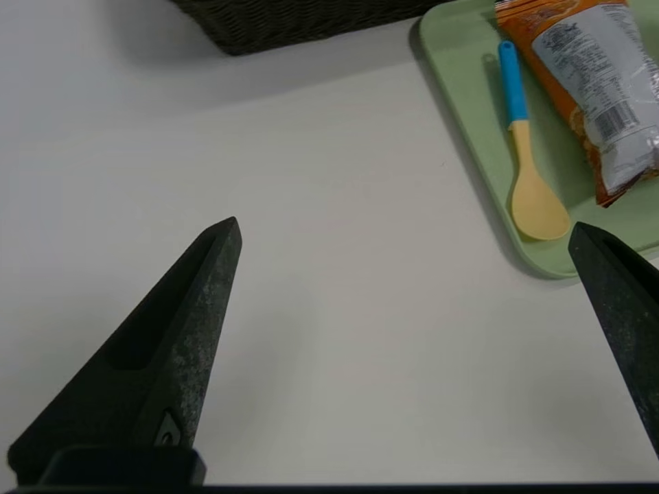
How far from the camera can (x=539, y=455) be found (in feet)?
0.856

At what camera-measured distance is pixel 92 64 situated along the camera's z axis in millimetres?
393

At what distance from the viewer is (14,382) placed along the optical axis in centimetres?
29.9

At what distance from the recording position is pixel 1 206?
0.347 m

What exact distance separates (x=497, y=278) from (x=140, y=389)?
27.3 cm

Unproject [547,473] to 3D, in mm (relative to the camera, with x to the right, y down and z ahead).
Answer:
(134, 139, 257)

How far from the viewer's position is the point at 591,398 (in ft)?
0.886

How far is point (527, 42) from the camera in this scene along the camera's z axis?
0.352 metres

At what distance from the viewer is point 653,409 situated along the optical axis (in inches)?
3.18

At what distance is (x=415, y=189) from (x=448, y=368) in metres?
0.133

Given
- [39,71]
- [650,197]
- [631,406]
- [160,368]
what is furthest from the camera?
[39,71]

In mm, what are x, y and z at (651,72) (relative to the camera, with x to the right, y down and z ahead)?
(221, -120, 283)

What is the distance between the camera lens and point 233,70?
0.382m

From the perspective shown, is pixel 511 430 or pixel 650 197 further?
pixel 650 197

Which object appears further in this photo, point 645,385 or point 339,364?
point 339,364

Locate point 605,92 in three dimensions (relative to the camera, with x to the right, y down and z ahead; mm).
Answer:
(191, -107, 288)

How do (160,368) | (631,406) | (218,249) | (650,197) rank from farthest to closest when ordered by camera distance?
(650,197) > (631,406) > (218,249) > (160,368)

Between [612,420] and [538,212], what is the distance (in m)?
0.146

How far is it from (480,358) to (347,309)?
95 millimetres

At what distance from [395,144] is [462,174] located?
5.8 centimetres

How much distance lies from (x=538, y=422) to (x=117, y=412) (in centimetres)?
27.2

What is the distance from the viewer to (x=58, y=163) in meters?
0.359

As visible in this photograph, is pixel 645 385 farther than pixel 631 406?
No
